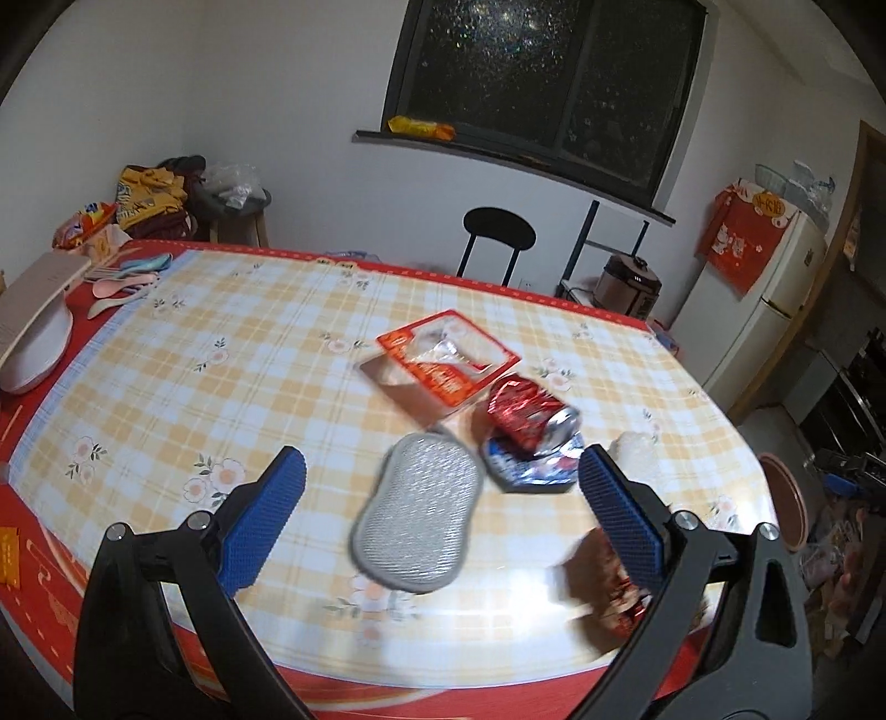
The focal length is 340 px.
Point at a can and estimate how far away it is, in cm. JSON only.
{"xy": [536, 423], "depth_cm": 32.4}
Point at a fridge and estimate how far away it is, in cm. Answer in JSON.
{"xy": [724, 333], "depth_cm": 131.0}
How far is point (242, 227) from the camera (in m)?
1.108
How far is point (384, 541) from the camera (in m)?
0.247
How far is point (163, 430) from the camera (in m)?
0.274
